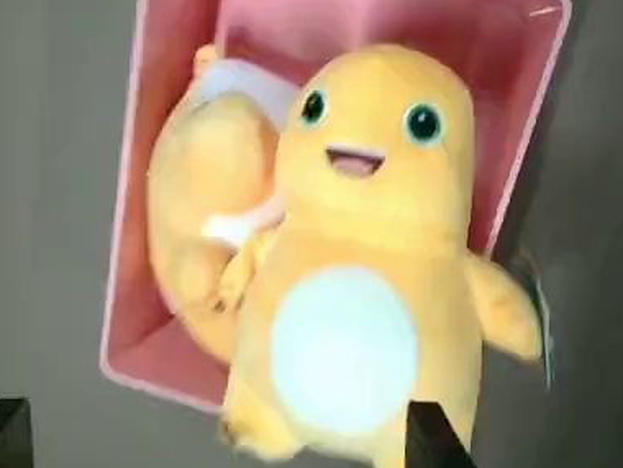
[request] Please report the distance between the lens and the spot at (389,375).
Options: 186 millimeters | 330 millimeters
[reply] 330 millimeters
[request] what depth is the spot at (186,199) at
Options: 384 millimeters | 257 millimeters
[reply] 384 millimeters
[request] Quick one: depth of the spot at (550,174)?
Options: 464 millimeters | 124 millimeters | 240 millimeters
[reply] 464 millimeters
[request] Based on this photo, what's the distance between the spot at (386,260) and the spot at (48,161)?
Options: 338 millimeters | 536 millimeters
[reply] 338 millimeters
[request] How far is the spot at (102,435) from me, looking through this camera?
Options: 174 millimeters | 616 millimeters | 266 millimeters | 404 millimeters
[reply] 616 millimeters
